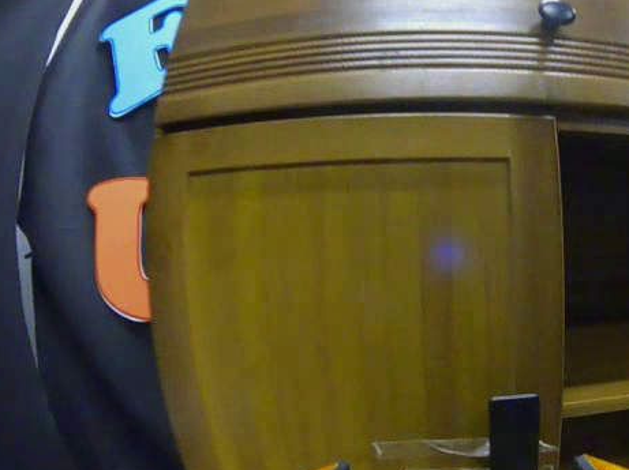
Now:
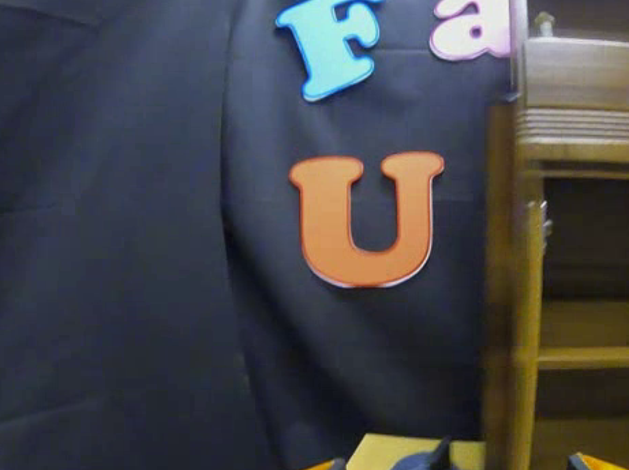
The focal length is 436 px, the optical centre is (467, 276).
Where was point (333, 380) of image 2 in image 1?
[138, 423]
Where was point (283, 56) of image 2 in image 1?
[99, 72]
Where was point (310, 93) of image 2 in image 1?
[115, 109]
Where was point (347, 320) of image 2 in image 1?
[141, 357]
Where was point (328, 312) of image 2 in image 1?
[123, 347]
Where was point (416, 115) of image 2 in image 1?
hidden
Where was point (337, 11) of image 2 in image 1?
[155, 21]
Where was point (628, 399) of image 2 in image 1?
hidden
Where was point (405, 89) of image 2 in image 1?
hidden
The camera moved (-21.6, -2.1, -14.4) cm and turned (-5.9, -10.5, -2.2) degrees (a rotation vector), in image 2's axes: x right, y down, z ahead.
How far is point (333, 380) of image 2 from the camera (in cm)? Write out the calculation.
In image 1: (138, 423)
Lens distortion: too large to triangulate
Estimated depth ~ 87.8 cm
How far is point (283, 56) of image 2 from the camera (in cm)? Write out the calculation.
In image 1: (99, 72)
Lens distortion: too large to triangulate
Estimated depth ~ 75.4 cm
